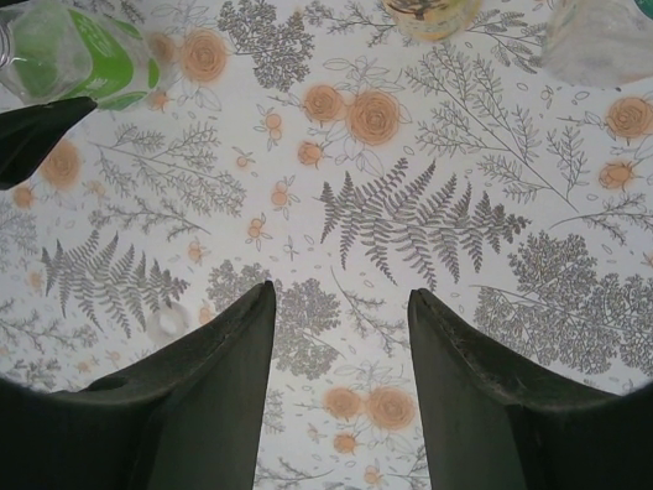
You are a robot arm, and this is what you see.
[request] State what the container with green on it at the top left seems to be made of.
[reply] It seems to be made of clear plastic.
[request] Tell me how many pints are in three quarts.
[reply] There are six pints in three quarts.
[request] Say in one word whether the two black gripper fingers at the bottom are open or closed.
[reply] Open
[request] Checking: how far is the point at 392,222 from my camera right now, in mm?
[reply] 375mm or so.
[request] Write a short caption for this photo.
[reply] Gripper above a botanical-print surface
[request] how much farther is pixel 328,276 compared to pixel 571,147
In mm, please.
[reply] Around 70mm deeper.
